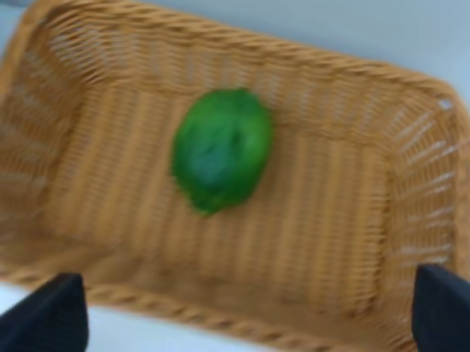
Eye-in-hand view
From the hand's current position, the green lime-like fruit is to the left.
Depth-wise, along the approach, the light tan basket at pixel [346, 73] lies in front of the fingers by 0.203 m.
The fingertips would draw level with the green lime-like fruit after a forward move of 0.149 m.
In the left-right direction, the light tan basket is displaced from the claw by 0.071 m right.
